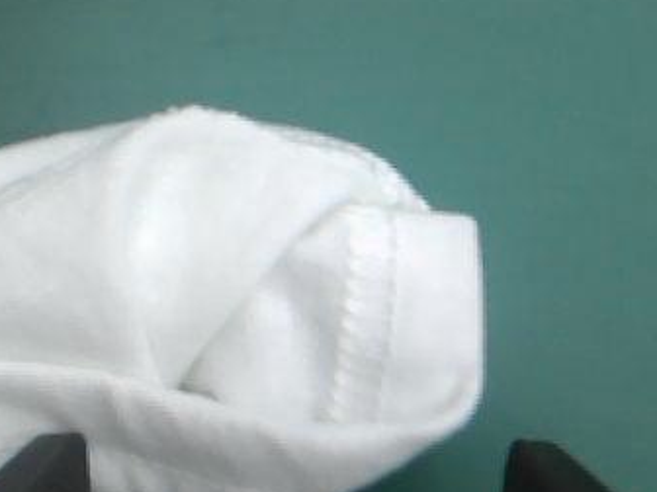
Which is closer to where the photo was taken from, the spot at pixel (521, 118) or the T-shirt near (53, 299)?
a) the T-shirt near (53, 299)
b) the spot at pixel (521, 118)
a)
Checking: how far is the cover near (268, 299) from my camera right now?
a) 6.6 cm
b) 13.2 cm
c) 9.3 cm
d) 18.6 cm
b)
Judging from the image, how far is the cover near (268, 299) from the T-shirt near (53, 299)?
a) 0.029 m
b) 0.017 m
a)
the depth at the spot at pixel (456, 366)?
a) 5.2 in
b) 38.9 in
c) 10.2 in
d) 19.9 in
a)
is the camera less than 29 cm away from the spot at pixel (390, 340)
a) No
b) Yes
b)
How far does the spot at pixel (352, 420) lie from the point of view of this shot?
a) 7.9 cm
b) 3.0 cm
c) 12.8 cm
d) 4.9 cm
c)
